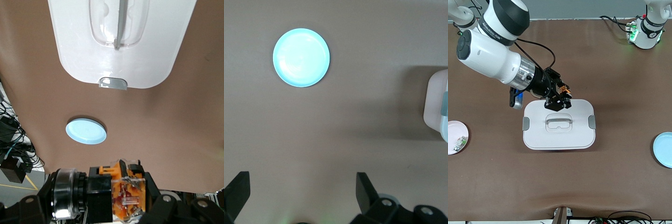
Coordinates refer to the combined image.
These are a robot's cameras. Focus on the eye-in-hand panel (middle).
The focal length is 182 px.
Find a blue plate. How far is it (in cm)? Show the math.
Pixel: (301, 58)
Endpoints: (301, 28), (301, 87)
Span in the image = 87 - 28 = 59 px
Actual span ≈ 18.5 cm
Depth = focal length · actual span / span in the image = 182 · 18.5 / 59 = 57.1 cm
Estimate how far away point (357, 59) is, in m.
0.602
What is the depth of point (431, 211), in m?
0.093
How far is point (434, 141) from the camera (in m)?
0.645
